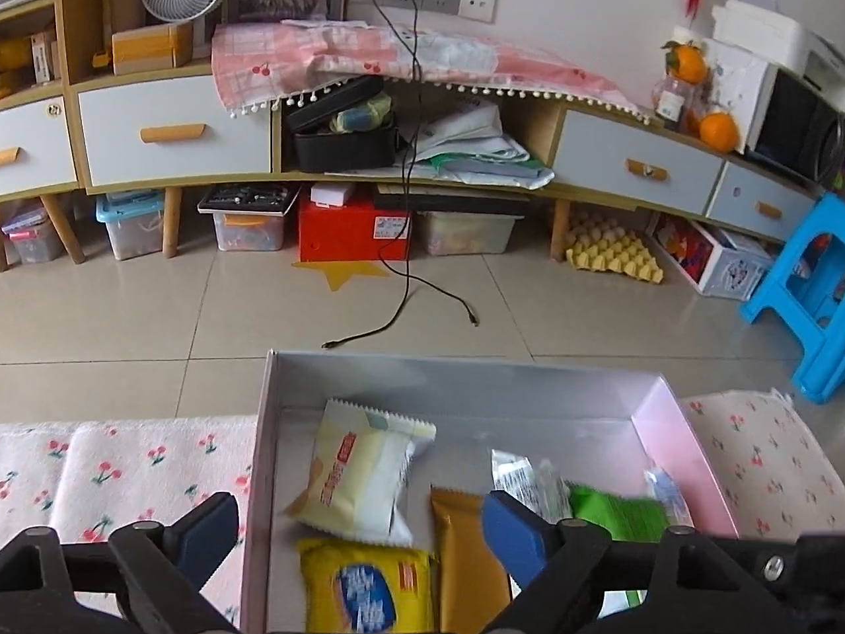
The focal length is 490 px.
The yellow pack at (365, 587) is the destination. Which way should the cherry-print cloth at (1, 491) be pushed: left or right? right
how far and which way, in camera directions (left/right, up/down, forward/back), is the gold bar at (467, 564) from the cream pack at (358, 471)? right: 49 millimetres; down: 39 millimetres; back: 30 millimetres
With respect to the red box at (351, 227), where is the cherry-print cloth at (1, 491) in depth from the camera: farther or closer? closer
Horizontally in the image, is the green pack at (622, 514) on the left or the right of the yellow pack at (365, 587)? right
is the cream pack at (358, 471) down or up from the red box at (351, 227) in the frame down
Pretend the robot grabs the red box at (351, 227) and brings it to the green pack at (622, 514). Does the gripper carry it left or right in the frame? right
